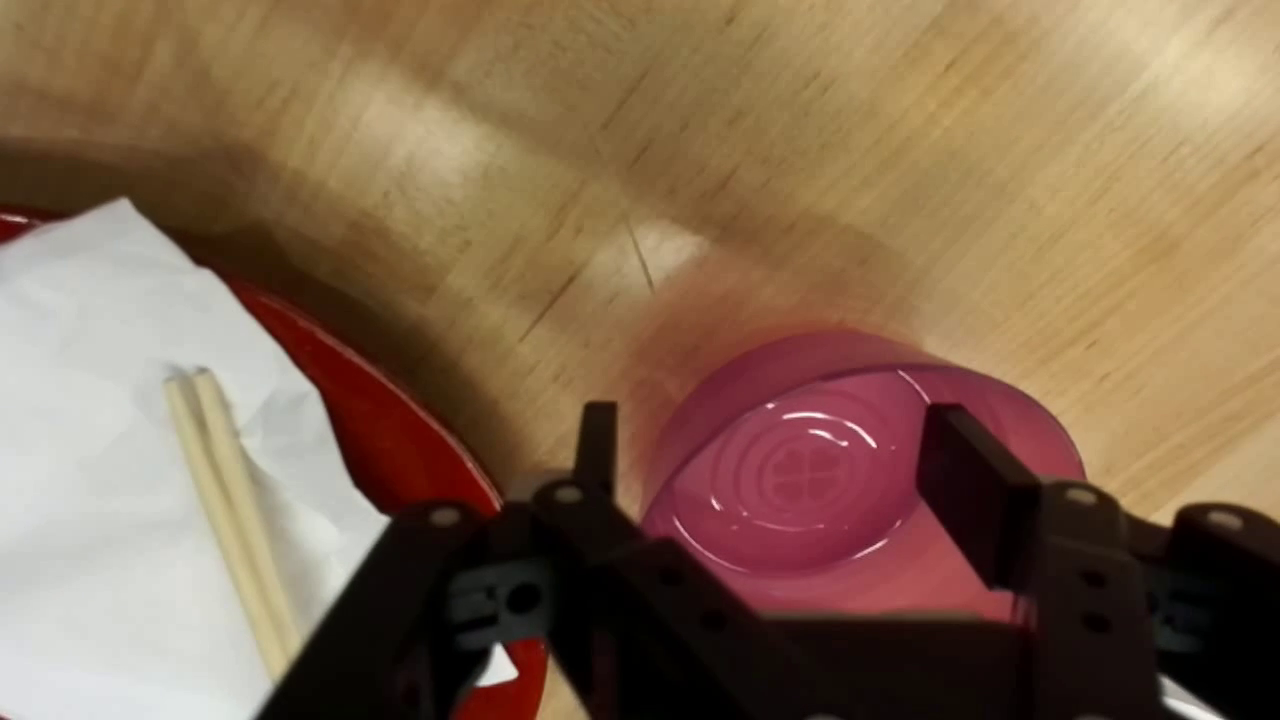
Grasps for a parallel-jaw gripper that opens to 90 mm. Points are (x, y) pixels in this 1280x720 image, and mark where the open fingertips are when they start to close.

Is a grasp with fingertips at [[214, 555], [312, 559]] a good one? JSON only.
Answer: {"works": true}

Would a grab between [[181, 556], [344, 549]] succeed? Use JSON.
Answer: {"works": true}

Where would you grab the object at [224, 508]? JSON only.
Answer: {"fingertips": [[190, 536], [315, 530]]}

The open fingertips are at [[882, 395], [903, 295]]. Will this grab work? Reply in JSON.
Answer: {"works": true}

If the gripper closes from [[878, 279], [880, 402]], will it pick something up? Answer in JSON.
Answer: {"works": true}

